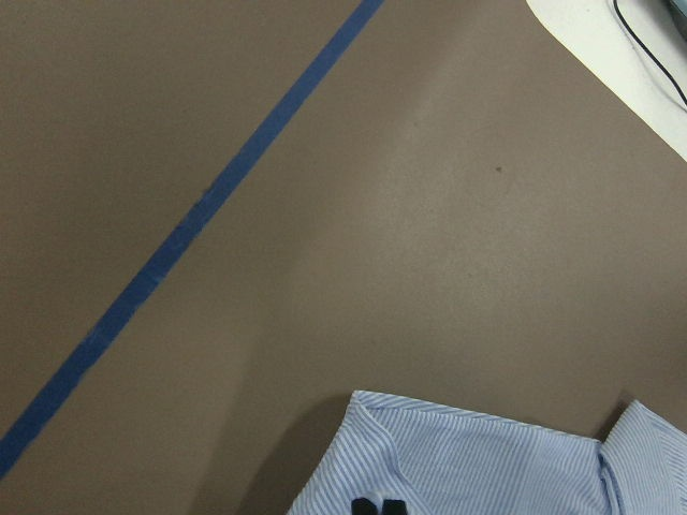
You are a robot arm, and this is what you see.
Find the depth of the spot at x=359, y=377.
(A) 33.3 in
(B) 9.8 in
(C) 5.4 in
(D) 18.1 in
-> B
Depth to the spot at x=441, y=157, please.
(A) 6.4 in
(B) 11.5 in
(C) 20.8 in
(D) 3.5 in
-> B
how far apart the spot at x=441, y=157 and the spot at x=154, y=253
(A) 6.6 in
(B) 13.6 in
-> A
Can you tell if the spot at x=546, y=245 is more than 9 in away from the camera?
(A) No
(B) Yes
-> B
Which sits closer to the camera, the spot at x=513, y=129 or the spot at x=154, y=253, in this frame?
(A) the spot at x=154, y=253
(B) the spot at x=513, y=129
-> A
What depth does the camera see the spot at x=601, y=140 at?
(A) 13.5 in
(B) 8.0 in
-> A
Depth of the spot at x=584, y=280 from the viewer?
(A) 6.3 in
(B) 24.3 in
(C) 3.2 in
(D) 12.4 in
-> D
